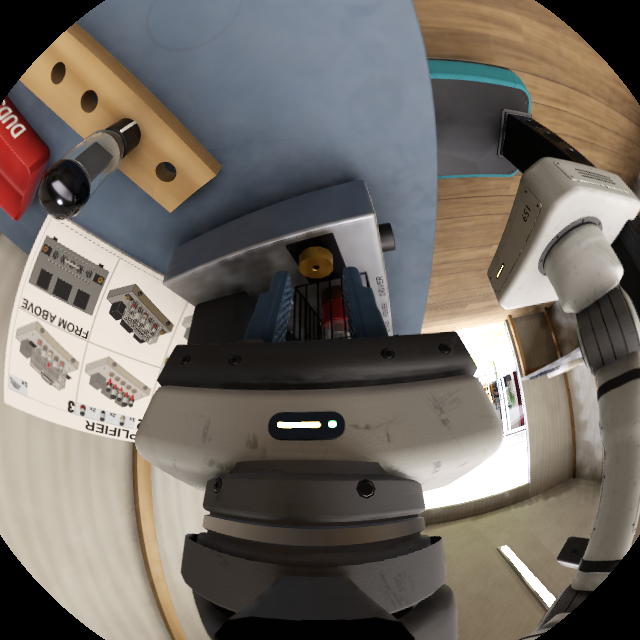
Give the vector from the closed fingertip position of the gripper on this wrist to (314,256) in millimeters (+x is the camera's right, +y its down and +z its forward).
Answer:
(-2, -21, 10)

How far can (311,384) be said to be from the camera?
0.212 feet

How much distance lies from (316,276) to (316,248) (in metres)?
0.026

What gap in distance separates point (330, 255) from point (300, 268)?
0.026 m

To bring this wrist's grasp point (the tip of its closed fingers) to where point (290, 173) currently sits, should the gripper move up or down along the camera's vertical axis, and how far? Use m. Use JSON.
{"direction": "up", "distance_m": 0.106}

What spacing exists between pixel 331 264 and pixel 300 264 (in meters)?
0.024

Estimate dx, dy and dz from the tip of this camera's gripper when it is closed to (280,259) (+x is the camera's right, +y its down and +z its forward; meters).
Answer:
(-0.032, -0.025, 0.035)

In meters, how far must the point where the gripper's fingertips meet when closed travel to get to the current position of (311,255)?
0.024

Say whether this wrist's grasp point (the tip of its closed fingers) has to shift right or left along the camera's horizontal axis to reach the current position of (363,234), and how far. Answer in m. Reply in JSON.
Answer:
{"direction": "right", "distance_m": 0.036}

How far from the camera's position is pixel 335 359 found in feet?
0.235

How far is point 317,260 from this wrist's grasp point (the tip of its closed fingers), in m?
0.022

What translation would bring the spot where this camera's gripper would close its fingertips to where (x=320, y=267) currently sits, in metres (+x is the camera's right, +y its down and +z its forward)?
(0.003, -0.014, 0.021)

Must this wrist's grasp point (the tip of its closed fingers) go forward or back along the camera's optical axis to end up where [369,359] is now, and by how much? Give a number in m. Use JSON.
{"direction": "back", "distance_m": 0.091}

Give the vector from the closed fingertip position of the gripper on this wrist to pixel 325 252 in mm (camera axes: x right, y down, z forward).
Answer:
(6, -25, 14)

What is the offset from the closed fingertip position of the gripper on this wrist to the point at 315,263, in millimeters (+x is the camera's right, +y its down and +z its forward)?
(-1, -17, 16)

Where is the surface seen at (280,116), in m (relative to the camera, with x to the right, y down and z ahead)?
(-0.031, -0.158, 0.130)

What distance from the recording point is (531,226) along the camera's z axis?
22.6 centimetres

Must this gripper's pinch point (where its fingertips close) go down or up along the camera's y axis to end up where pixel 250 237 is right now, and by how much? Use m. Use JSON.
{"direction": "up", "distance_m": 0.044}

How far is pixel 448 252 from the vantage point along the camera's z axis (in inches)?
51.51

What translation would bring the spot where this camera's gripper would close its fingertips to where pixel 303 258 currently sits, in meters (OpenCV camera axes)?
(-0.011, -0.020, 0.013)
